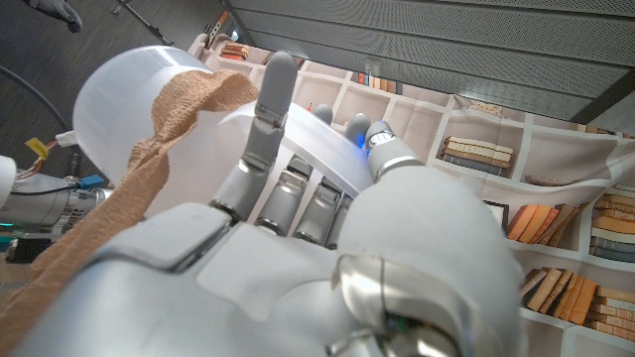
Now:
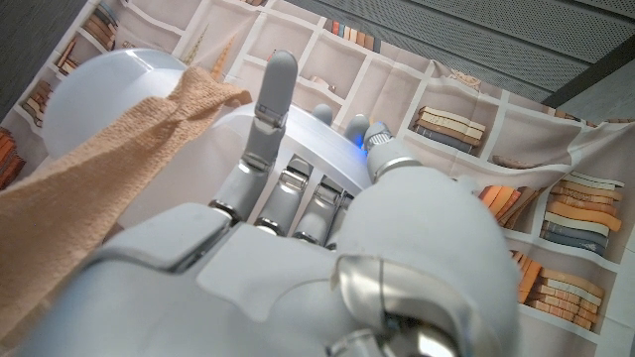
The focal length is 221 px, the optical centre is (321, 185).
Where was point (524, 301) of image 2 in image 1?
[583, 323]
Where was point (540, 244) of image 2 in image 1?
[591, 261]
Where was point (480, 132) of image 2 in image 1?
[508, 155]
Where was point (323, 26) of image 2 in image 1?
[350, 79]
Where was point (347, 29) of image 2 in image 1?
[371, 78]
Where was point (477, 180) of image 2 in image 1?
[511, 200]
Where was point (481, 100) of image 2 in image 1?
[505, 125]
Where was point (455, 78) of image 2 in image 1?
[476, 109]
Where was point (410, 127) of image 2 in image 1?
[438, 156]
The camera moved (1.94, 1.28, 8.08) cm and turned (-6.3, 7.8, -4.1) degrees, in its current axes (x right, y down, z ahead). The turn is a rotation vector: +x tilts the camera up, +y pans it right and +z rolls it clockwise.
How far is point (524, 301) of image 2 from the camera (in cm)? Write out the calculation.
Same point in image 1: (583, 323)
Lens distortion: small, but non-square pixels can throw off triangulation
Estimated depth ≈ 47.2 cm
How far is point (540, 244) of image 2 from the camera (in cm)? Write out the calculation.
Same point in image 1: (591, 261)
Lens distortion: small
With the camera's turn undone = (591, 261) rotated by (6.3, -7.8, 4.1) degrees = (516, 242)
Shift in x = 516 − 540 = -24 px
Pixels from centre = 516 − 321 = 195 px
Depth = (focal length × move right − pixels from centre × move ahead) ÷ shift = (221 × 1.94 − 195 × 8.08) ÷ (-24) = (428.74 − 1575.6) ÷ (-24) = -1146.86 ÷ (-24) = 47.8 cm
